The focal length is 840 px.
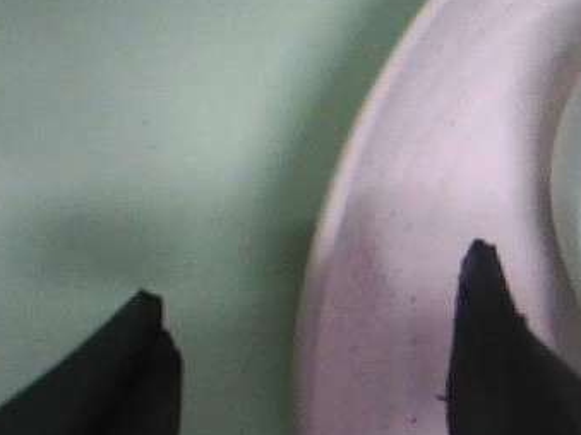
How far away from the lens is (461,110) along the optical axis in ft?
0.550

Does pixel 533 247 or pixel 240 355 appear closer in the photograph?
pixel 240 355

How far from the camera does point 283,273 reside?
155mm

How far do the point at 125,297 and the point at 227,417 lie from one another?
28 millimetres

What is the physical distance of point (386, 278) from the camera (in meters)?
0.159

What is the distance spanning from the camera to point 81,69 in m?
0.144

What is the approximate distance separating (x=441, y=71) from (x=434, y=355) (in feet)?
0.181

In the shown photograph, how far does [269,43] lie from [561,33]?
6.7 cm

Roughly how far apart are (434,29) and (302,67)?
2.6 cm

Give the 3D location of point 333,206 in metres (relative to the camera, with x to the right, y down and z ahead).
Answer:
(0.007, -0.002, 0.144)

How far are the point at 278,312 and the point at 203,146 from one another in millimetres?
33

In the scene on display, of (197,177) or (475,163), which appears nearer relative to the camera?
(197,177)

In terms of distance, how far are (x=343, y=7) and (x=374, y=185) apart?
3.6 cm

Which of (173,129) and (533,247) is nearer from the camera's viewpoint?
(173,129)

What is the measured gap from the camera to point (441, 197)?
0.167 meters

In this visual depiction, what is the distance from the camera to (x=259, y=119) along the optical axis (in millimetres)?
155

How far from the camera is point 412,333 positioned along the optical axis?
16.2 cm

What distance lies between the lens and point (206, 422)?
0.149 meters

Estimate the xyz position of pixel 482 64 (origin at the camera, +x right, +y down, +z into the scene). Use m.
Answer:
(0.039, -0.031, 0.169)

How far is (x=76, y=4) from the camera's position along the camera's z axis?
144mm

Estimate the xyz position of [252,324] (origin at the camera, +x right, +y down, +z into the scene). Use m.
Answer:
(-0.007, 0.019, 0.153)
